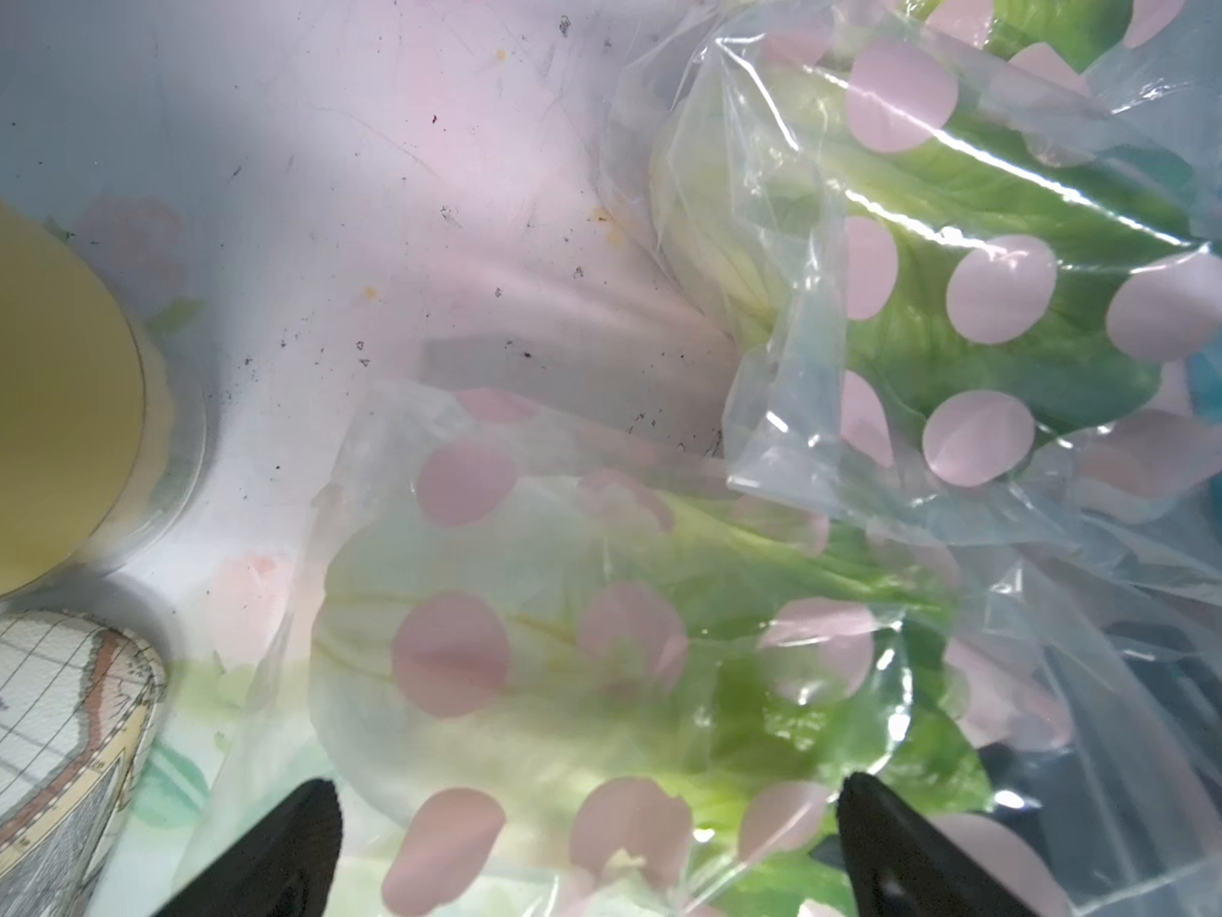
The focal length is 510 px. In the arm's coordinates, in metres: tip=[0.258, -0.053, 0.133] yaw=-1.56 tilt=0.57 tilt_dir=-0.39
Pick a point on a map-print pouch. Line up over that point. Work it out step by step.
Map-print pouch: pixel (11, 753)
Going straight down, the gripper lands at: (515, 637)
Gap right in the image ≈ -0.152 m
Gap up in the image ≈ -0.017 m
Image right, in the arm's axes = (cos(yaw), sin(yaw)) = (cos(-1.56), sin(-1.56)) = (0.011, -1.000)
Image up, in the arm's axes = (-sin(yaw), cos(yaw)) = (1.000, 0.011)
Move = gap right × image right + gap up × image up = -0.152 × (0.011, -1.000) + (-0.017) × (1.000, 0.011) = (-0.019, 0.152) m
Goal = tip + move = (0.258, -0.053) + (-0.019, 0.152) = (0.239, 0.099) m
Length of the move = √((-0.019)² + 0.152²) = 0.153 m
Already lined up (within 0.02 m)? 0.153 ≥ 0.02, so no
